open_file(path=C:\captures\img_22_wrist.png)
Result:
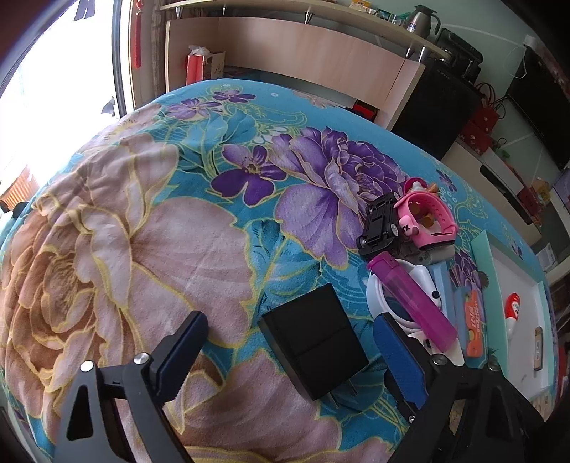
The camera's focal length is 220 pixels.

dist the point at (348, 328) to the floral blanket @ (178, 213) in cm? Somewhere around 13.6 centimeters.
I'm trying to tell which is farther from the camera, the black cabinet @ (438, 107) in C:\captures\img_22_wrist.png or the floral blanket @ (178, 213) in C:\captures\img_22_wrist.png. The black cabinet is further away.
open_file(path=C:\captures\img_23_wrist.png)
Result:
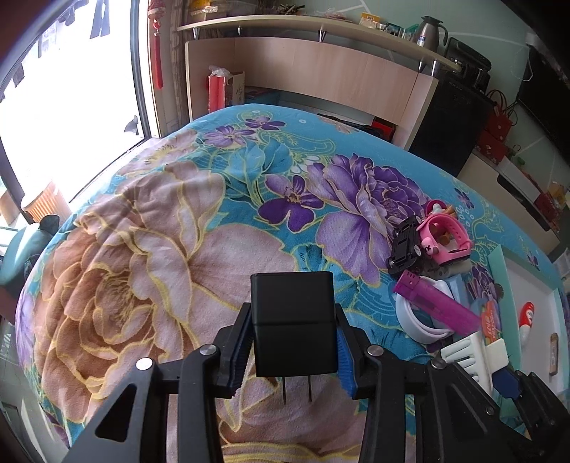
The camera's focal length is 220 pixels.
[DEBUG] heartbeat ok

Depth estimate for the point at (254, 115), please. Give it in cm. Close to 33.7 centimeters.
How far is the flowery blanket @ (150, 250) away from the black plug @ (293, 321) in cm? It's about 13.6 centimeters.
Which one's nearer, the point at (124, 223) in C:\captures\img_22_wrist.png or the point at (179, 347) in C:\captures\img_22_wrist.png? The point at (179, 347) in C:\captures\img_22_wrist.png, by the look of it.
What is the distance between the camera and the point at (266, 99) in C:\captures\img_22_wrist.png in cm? 28.1 centimeters or so.
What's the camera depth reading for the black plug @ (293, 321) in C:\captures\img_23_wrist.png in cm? Roughly 9.7 centimeters from the viewpoint.
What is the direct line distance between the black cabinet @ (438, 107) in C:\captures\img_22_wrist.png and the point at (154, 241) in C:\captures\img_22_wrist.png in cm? I'd say 131.3 centimeters.
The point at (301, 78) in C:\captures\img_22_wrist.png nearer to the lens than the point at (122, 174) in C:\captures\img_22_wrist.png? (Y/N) N
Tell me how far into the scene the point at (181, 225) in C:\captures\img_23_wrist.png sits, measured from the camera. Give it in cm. 17.5 centimeters or so.
